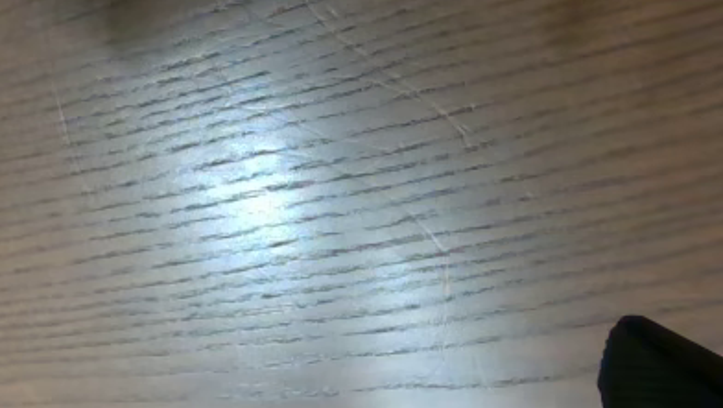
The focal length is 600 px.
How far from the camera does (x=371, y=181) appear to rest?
0.146 m

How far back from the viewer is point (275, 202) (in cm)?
15.0

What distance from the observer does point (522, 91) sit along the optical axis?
133 millimetres

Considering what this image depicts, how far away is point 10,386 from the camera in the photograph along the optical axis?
0.634ft

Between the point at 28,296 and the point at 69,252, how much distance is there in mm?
25

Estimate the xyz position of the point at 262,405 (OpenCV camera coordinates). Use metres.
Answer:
(-0.032, 0.063, 0.191)

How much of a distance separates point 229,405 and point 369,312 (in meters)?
0.061

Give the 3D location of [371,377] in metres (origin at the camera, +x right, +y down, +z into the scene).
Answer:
(0.002, 0.050, 0.182)

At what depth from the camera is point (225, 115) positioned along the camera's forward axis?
0.450ft

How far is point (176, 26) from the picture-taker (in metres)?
0.126

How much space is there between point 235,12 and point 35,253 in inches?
3.72

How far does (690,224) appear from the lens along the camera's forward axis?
14.9 centimetres

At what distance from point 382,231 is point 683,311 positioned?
78 mm

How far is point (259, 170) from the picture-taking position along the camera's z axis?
0.476 ft

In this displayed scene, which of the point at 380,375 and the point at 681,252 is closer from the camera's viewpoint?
the point at 681,252

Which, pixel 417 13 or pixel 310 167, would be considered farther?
pixel 310 167

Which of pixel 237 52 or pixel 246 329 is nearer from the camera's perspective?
pixel 237 52

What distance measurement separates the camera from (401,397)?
0.186 m

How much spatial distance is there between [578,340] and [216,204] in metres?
0.102

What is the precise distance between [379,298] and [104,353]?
0.089 metres

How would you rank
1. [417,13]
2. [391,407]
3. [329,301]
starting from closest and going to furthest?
[417,13] → [329,301] → [391,407]

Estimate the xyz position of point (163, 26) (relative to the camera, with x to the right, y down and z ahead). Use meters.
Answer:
(-0.044, -0.039, 0.126)

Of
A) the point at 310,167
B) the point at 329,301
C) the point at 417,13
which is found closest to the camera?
the point at 417,13
